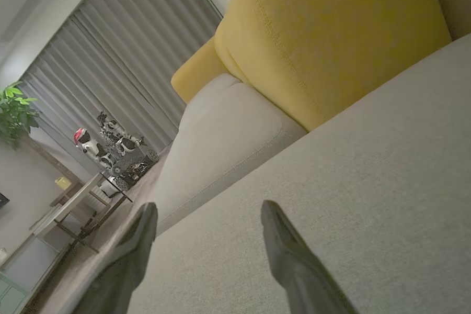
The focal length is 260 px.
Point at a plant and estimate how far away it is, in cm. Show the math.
Location: (4, 112)
Edge pixels: (2, 90), (6, 143)
Size in pixels = sqrt((6 - 2)^2 + (143 - 90)^2) = 53 px
Real size: about 64.8 cm
Depth = focal length * real size / size in pixels = 260 * 64.8 / 53 = 317.9 cm
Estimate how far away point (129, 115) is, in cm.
387.5
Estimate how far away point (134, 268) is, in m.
0.08
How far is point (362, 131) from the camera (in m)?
0.34
